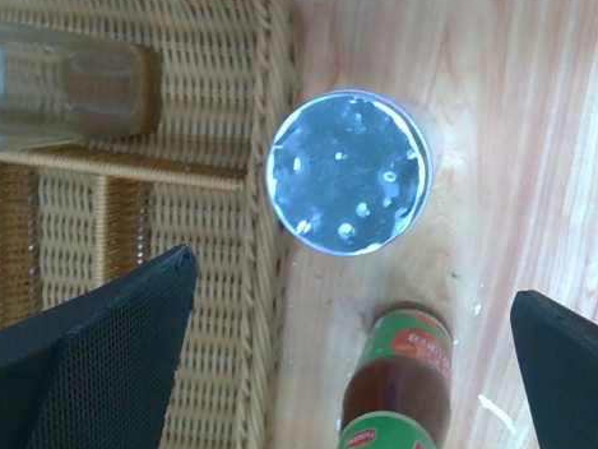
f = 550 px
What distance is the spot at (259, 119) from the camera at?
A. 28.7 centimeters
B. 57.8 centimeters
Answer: A
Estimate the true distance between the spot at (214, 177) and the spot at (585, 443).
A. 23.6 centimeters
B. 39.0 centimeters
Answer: A
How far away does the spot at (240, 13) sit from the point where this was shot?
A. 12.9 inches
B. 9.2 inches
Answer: A
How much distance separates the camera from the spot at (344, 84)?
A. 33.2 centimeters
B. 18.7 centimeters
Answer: A
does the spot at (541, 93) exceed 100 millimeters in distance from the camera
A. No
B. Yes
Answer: B
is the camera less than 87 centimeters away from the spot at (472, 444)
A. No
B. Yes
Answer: B
